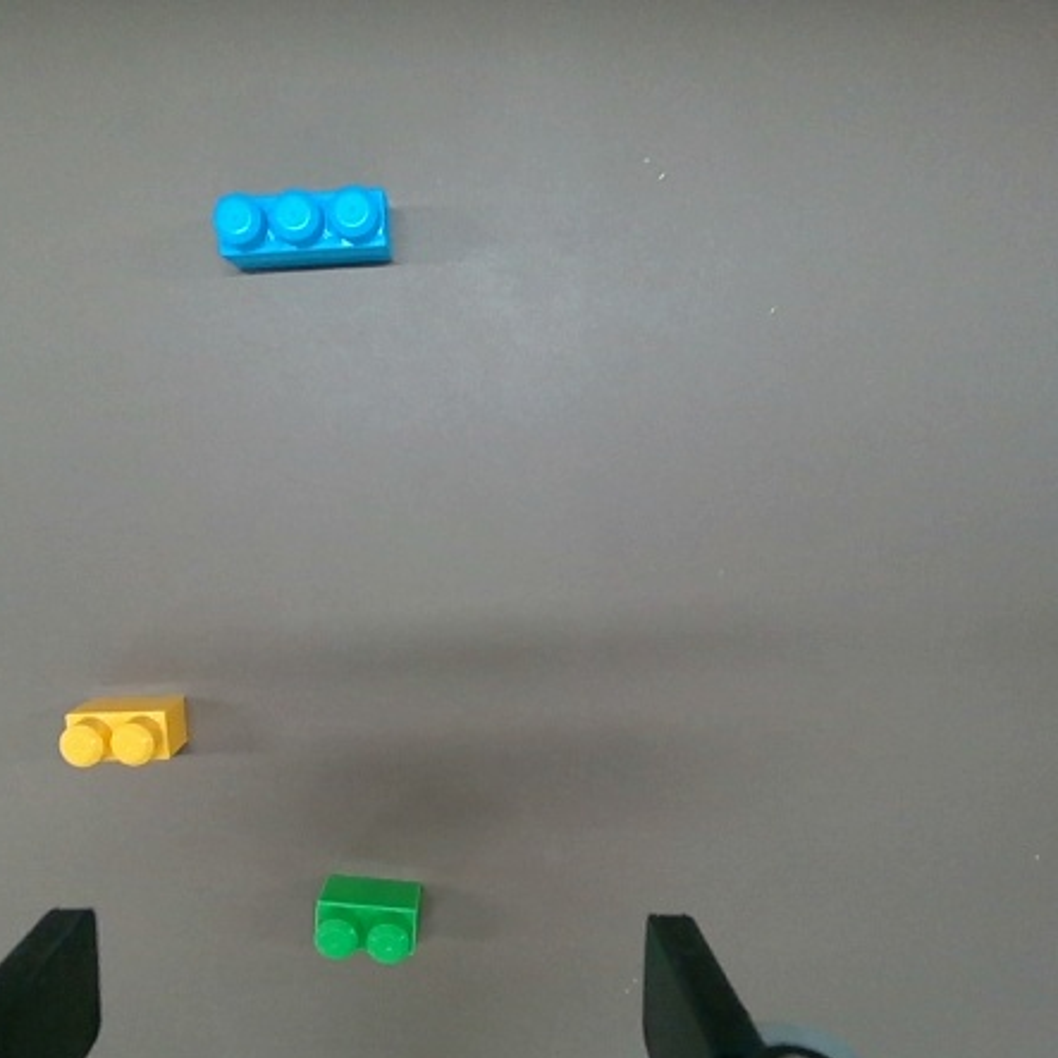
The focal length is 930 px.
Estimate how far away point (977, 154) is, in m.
0.527
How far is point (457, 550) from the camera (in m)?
0.573
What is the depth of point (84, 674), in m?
0.594
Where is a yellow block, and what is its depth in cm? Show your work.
Position in the image: (132, 729)
Endpoints: (62, 734), (184, 729)
Size in pixels = √((184 − 62)² + (734 − 729)²) = 122 px
Actual size ≈ 7.1 cm
Depth = focal length × actual size / size in pixels = 930 × 7.1 / 122 = 54.1 cm
